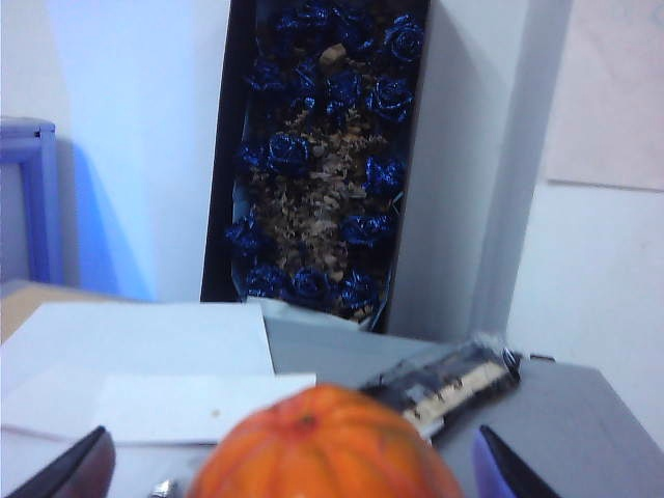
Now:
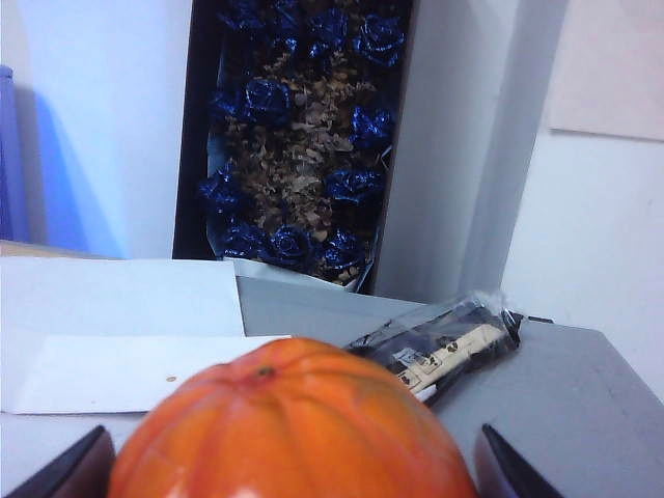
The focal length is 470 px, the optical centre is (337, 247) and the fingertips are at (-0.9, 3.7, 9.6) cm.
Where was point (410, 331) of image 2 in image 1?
[420, 370]
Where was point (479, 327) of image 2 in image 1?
[482, 366]
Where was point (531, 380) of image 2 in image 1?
[532, 414]
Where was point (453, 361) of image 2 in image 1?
[459, 398]
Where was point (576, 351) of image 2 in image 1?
[573, 387]
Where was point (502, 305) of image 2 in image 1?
[504, 345]
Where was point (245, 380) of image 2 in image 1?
[292, 427]
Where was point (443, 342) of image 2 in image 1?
[450, 381]
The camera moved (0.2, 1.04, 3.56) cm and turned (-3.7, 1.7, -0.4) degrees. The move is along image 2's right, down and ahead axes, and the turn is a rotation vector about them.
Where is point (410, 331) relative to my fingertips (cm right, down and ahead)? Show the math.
Match in image 1: (420, 370)
Lens distortion: small
Corrected for the turn = (420, 370) rotated by (3.7, -1.7, 0.4) degrees = (404, 338)
Parallax in y = 338 - 331 = 7 px, too small to triangulate
Estimated depth: about 25.5 cm
Right of the camera = (x - centre x) * depth / focal length = (410 - 337) * 25.5 / 470 = 4.0 cm
Down from the camera = (y - centre y) * depth / focal length = (331 - 247) * 25.5 / 470 = 4.6 cm
From the fingertips = (right, down, depth) - fingertips = (4.0, 4.6, 25.5) - (-0.9, 3.7, 9.6) = (4.9, 0.9, 15.9) cm
Between the fingers? no
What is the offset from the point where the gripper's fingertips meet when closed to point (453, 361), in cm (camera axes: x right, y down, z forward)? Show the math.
Match in image 1: (459, 398)
Lens distortion: small
Corrected for the turn = (459, 398) rotated by (3.7, -1.7, 0.4) degrees = (441, 365)
Parallax in x = 441 - 453 = -12 px
Pixels from centre = 441 - 337 = 104 px
Depth = (focal length * move right - pixels from centre * move ahead) / parallax = (470 * 0.2 - 104 * 3.56) / (-12) = (94 - 370.24) / (-12) = -276.24 / (-12) = 23.0 cm
Right of the camera = (x - centre x) * depth / focal length = (453 - 337) * 23.0 / 470 = 5.7 cm
Down from the camera = (y - centre y) * depth / focal length = (361 - 247) * 23.0 / 470 = 5.6 cm
From the fingertips = (right, down, depth) - fingertips = (5.7, 5.6, 23.0) - (-0.9, 3.7, 9.6) = (6.6, 1.9, 13.4) cm
Between the fingers? no
